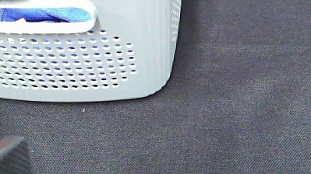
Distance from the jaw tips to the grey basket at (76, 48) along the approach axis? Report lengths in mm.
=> 226 millimetres.
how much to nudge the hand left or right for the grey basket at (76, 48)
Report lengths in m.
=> Left by 0.092 metres.
